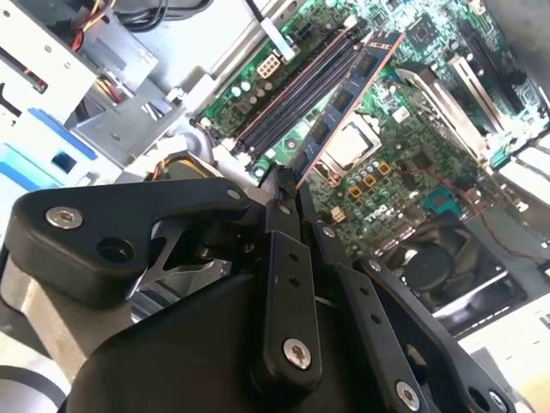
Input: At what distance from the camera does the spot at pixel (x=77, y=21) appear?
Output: 24.4 cm
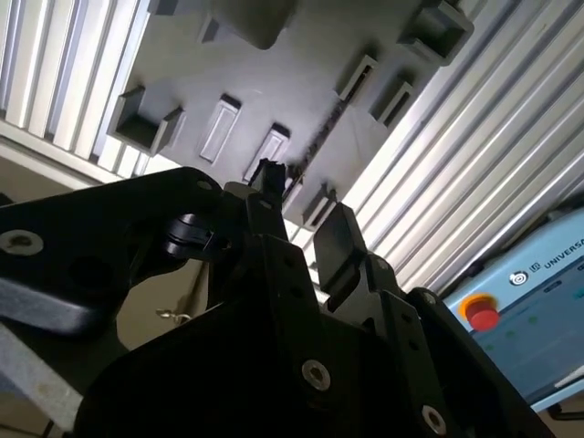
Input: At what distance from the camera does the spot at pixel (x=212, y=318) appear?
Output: 7.6 cm
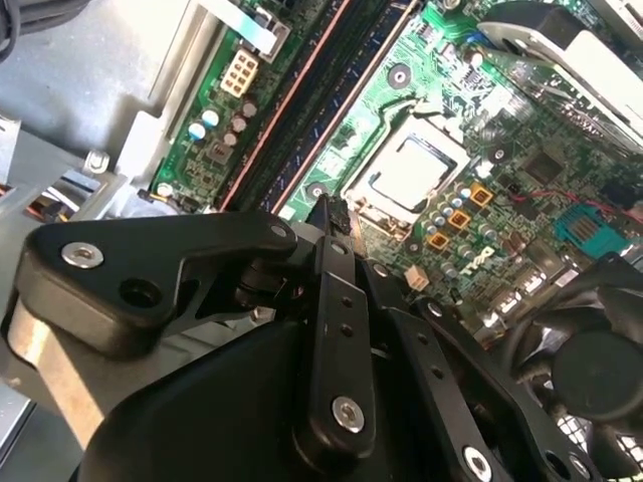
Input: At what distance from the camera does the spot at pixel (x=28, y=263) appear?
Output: 6.3 cm
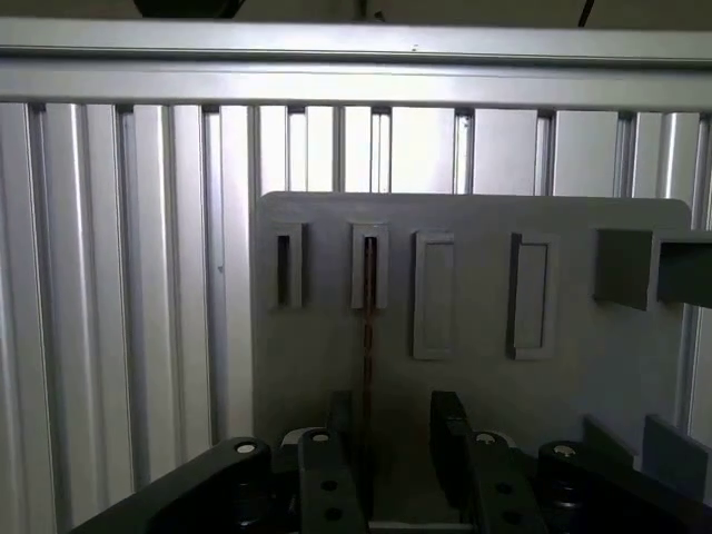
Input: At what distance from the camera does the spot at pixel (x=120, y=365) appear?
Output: 21.2 cm
